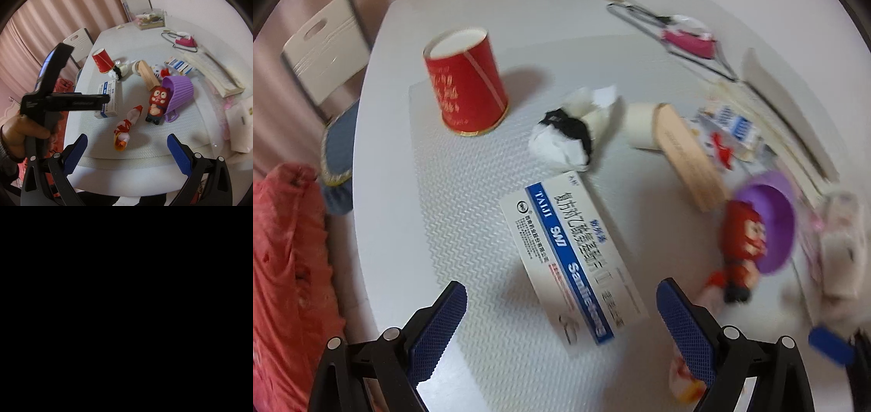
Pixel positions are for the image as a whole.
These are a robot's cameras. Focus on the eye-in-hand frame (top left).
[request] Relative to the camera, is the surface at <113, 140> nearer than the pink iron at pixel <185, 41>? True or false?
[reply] True
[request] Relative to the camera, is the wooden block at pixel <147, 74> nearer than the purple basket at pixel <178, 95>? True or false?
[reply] False
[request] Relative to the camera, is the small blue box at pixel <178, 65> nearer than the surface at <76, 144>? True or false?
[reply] False
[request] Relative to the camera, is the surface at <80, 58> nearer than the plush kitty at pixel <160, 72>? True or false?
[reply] False
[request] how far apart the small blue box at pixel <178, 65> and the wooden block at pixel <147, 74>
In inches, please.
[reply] ~3.7 in
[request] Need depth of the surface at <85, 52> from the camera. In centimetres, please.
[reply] 102.6 cm.
